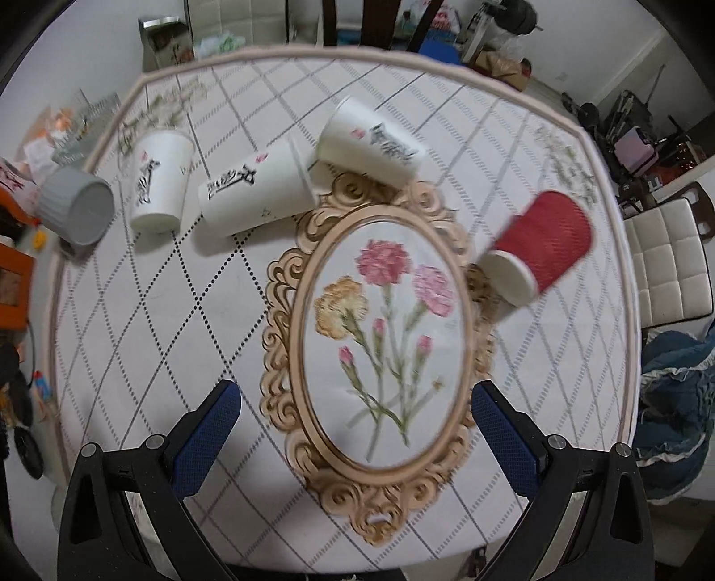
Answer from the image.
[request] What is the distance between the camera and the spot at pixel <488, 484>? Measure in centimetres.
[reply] Approx. 22.2 centimetres
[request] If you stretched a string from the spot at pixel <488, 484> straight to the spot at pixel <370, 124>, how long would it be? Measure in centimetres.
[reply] Approx. 36.8 centimetres
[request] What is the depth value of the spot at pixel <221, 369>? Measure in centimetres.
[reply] Approx. 21.4 centimetres
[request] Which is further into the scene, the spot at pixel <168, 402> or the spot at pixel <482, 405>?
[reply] The spot at pixel <168, 402>
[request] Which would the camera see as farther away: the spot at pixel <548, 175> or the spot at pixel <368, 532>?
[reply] The spot at pixel <548, 175>
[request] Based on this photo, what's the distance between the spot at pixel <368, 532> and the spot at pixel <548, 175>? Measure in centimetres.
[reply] Approx. 50.6 centimetres
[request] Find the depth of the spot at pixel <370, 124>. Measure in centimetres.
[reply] Approx. 19.8 centimetres
